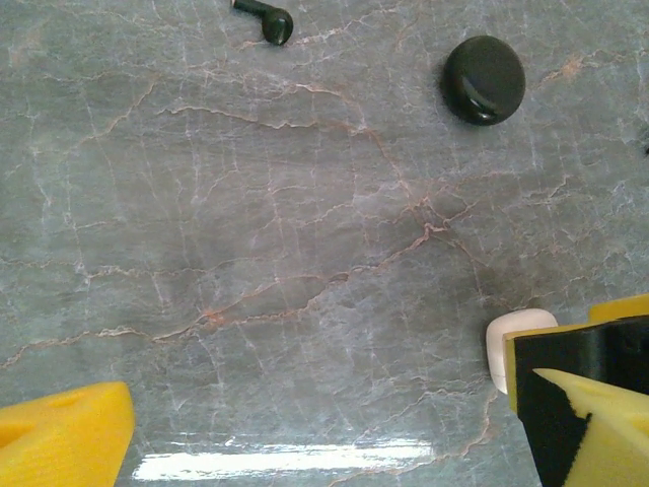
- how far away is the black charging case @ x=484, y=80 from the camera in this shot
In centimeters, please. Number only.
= 21.5
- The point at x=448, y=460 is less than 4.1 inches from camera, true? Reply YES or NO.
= NO
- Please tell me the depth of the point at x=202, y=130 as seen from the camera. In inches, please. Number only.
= 7.5
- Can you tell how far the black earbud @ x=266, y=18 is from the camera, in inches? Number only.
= 7.7
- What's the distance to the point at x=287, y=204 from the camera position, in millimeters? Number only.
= 201
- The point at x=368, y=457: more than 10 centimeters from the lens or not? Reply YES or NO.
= YES
